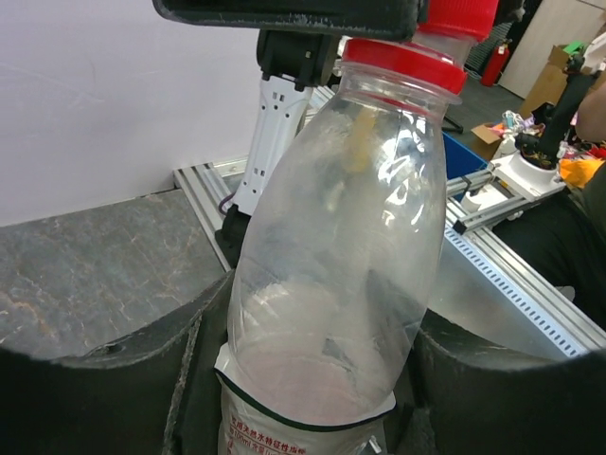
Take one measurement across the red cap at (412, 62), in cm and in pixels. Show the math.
True size: about 3.0 cm
Edge pixels: (346, 43), (465, 78)
Size in the image = sqrt((465 - 346)^2 + (78 - 43)^2) = 124 px
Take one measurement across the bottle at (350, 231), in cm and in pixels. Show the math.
True size: about 4.9 cm
Edge pixels: (258, 206), (438, 256)
Size in the image = sqrt((438 - 258)^2 + (256 - 206)^2) = 187 px
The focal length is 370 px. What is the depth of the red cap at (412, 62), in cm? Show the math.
Distance from the camera = focal length * true size / size in the image = 370 * 3.0 / 124 = 9.0 cm
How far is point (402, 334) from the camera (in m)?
0.086
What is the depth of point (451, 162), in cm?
185.5
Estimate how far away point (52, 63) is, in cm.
56.4
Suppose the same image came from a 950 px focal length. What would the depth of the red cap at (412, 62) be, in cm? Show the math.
Distance from the camera = focal length * true size / size in the image = 950 * 3.0 / 124 = 23.0 cm
